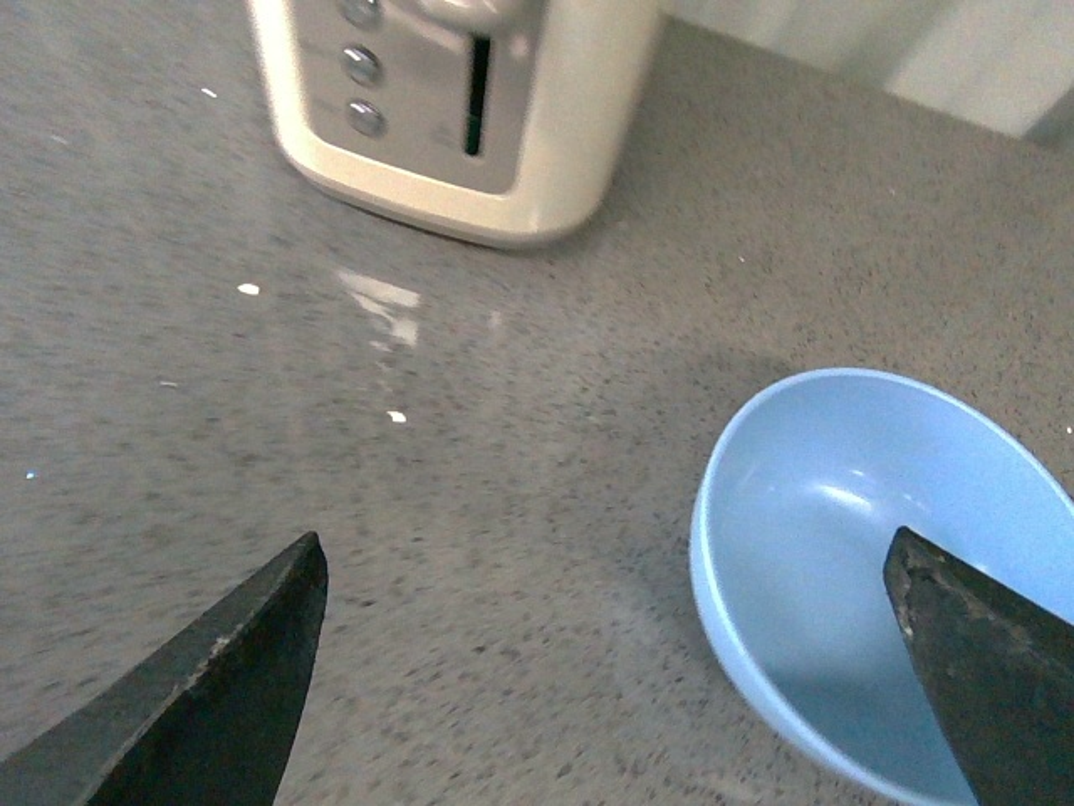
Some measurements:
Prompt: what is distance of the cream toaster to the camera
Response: Approx. 231 millimetres

